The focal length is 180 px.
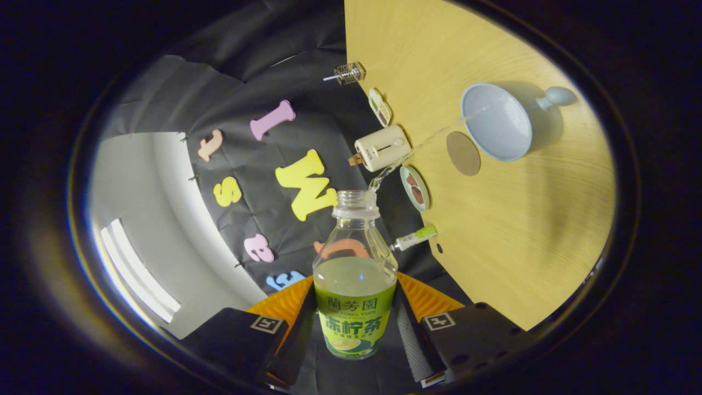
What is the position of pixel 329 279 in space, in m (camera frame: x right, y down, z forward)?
(-0.015, 0.053, 0.094)

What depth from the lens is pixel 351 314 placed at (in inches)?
3.46

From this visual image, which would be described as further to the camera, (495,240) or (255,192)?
(255,192)

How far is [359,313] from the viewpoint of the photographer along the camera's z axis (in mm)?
88

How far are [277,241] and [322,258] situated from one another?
1.053m

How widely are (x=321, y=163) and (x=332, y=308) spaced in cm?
83.9

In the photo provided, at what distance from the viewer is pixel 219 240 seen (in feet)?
3.439

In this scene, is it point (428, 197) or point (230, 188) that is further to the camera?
point (230, 188)

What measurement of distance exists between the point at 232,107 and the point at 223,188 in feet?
2.076

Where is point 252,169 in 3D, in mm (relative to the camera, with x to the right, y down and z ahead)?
(-605, -213, 892)

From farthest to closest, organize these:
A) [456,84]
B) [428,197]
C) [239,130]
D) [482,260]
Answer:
[239,130]
[428,197]
[482,260]
[456,84]

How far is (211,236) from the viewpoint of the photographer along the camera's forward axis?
41.04 inches

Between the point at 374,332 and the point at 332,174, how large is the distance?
2.732 feet

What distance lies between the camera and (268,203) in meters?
0.945

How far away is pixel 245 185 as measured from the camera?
3.019 feet

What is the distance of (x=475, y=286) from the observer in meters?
0.447

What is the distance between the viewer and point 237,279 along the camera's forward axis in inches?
44.80

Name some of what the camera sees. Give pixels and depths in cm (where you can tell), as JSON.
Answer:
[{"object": "light blue cup", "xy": [496, 123]}, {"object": "round brown coaster", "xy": [463, 153], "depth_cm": 31.5}, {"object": "small round dish", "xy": [415, 187]}, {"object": "wooden table", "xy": [521, 230]}, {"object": "clear plastic bottle", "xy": [355, 263]}, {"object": "white toaster-like box", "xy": [381, 146], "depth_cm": 52.3}]
